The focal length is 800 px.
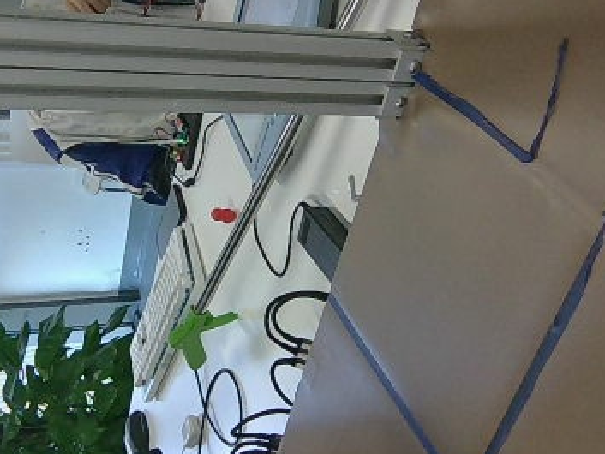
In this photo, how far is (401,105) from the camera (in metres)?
0.639

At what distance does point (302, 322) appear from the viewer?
3.213 ft

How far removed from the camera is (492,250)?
0.572 m

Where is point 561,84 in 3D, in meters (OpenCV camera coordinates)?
(0.158, -0.088, 0.511)

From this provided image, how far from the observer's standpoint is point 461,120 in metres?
0.595

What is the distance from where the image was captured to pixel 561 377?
1.717 feet

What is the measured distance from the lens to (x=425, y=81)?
614 mm

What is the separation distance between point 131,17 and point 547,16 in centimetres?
26.9

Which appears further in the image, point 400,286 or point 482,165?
point 400,286

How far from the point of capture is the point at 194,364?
119.7cm

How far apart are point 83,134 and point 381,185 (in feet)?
3.641

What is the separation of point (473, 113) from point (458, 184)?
0.054m

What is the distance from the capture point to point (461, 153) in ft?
1.959

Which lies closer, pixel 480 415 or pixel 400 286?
pixel 480 415

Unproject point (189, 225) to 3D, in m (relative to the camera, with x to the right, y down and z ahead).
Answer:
(-0.191, -0.003, 1.341)

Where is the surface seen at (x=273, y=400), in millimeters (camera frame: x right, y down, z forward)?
(-40, 230, 1074)

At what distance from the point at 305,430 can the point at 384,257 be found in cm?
24.5

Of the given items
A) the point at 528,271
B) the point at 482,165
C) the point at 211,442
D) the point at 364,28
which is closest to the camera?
the point at 528,271

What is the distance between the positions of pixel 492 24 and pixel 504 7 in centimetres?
1.5

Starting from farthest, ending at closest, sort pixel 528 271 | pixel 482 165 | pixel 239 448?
pixel 239 448 → pixel 482 165 → pixel 528 271

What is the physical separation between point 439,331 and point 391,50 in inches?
8.55

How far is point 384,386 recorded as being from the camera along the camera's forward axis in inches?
27.67

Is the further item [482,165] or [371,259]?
[371,259]
